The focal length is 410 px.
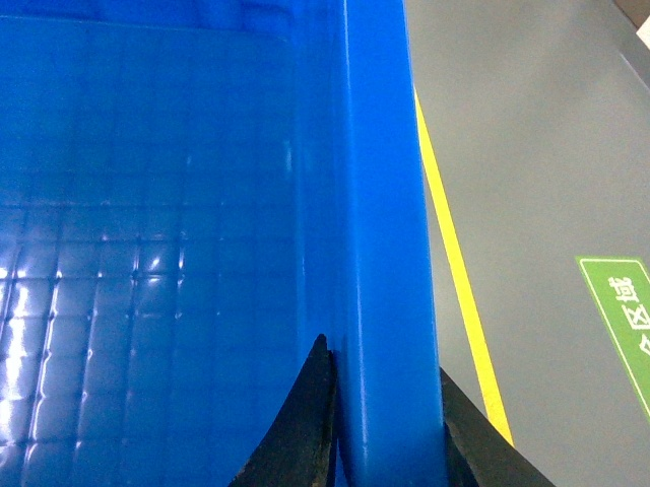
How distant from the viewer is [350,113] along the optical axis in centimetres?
7.9

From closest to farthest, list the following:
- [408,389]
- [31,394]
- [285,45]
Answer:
[408,389], [31,394], [285,45]

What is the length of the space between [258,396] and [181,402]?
3.9 cm

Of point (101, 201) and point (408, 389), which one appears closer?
point (408, 389)

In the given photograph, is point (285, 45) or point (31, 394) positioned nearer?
point (31, 394)

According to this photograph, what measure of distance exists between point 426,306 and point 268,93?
229mm

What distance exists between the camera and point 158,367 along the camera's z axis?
8.34 inches

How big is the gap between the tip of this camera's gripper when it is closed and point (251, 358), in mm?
134

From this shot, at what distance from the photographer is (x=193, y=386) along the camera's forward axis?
0.210 m

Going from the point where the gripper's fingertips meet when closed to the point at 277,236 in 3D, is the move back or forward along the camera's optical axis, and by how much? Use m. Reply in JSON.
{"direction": "forward", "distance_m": 0.138}

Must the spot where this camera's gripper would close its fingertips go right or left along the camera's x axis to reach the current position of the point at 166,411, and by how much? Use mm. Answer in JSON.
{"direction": "left", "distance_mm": 93}

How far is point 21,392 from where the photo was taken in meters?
0.203

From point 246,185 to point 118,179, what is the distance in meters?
0.075

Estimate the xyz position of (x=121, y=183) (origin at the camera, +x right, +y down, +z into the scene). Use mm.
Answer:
(-124, -39, 239)

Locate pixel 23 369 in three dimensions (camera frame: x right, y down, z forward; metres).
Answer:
(-0.157, 0.062, 0.206)

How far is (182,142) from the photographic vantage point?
248 millimetres

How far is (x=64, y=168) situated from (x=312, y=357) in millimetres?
232

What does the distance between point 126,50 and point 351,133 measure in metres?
0.252

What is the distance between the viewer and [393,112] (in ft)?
0.263

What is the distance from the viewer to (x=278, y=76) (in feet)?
0.886

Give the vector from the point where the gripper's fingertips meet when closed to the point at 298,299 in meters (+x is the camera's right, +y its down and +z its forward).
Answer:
(-0.029, 0.007, 0.135)

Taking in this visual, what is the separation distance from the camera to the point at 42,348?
0.210 metres

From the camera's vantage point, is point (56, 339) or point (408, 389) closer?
point (408, 389)

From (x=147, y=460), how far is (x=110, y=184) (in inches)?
6.02

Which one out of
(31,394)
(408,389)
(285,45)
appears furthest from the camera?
(285,45)

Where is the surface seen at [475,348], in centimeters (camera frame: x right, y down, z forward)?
(44.8, 31.3, 127.0)

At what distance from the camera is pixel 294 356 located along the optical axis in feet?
0.738
